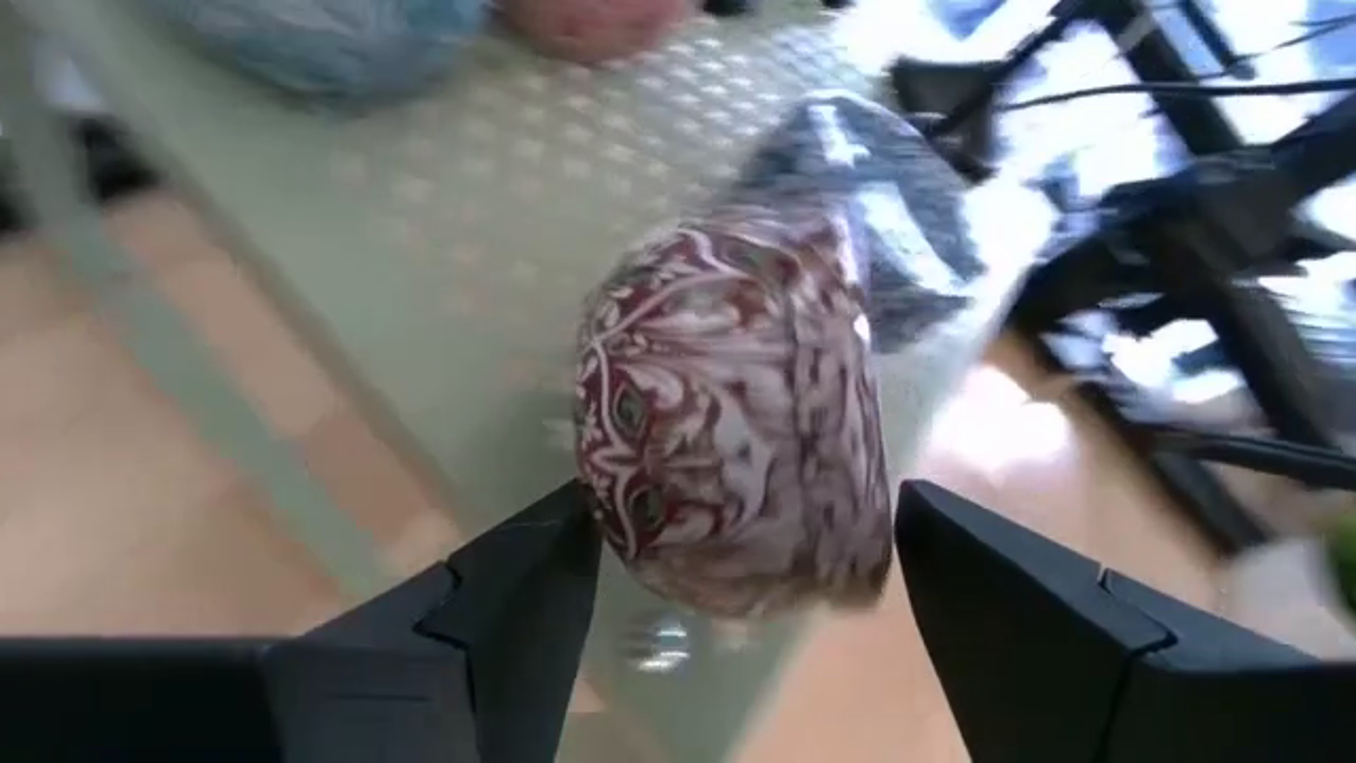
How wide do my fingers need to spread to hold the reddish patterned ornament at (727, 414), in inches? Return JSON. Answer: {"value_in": 1.6}
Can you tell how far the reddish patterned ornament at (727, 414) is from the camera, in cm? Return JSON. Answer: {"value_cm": 8.4}
